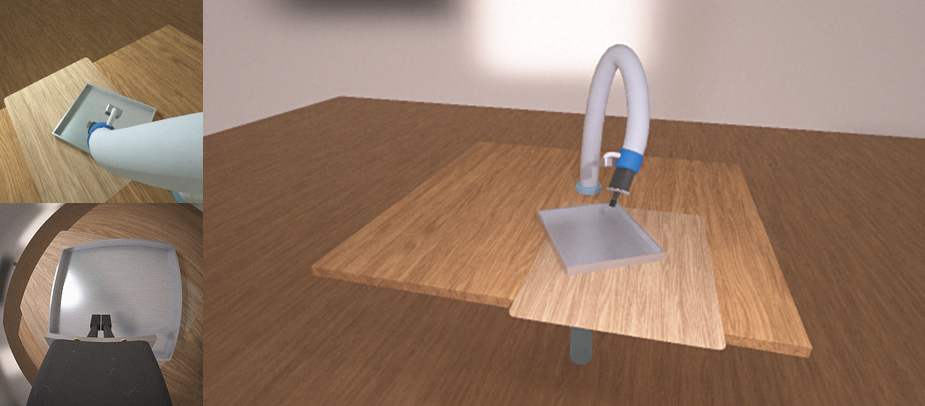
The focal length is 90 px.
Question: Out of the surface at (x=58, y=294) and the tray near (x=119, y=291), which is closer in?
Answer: tray near (x=119, y=291)

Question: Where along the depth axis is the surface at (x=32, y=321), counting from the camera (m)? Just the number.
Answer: 0.281

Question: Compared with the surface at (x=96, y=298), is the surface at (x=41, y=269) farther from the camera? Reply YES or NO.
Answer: YES

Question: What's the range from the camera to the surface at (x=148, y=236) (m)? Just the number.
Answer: 0.170

